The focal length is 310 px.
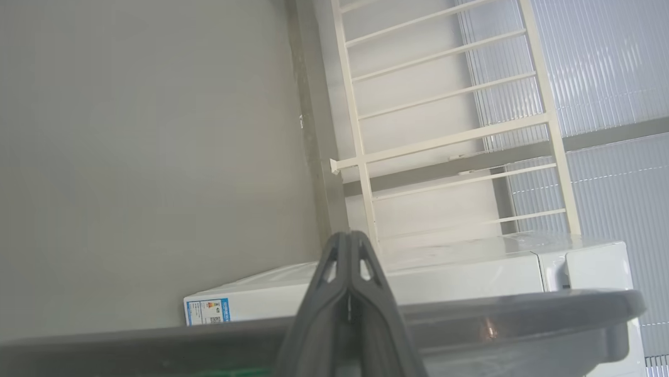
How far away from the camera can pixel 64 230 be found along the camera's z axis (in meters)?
0.495

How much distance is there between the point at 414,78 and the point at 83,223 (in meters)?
1.111

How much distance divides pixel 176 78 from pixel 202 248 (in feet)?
1.358

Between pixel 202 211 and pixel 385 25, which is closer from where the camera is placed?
pixel 202 211

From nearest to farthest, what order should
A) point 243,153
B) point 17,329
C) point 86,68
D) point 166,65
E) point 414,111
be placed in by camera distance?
point 17,329 < point 86,68 < point 166,65 < point 243,153 < point 414,111

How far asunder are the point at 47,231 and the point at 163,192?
0.217 m

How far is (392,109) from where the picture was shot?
1.232 meters

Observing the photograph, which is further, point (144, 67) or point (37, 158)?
point (144, 67)

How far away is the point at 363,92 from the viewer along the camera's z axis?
50.70 inches

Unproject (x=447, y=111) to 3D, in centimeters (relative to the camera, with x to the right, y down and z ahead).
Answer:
(44.6, -29.9, 117.0)

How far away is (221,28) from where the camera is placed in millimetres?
969

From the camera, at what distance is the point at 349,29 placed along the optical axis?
132.3 cm

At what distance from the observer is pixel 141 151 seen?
25.42 inches

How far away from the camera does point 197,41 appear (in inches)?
33.92

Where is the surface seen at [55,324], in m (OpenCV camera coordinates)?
(-0.402, 0.196, 0.456)

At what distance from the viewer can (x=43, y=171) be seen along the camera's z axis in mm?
487

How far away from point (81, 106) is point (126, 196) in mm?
174

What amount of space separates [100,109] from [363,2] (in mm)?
1116

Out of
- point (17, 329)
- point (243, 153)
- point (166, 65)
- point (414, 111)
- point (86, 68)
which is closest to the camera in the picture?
point (17, 329)

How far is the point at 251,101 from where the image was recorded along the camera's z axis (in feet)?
3.366

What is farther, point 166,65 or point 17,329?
point 166,65

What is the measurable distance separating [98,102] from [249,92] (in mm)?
500

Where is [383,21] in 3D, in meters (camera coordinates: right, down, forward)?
(0.209, -0.700, 1.264)
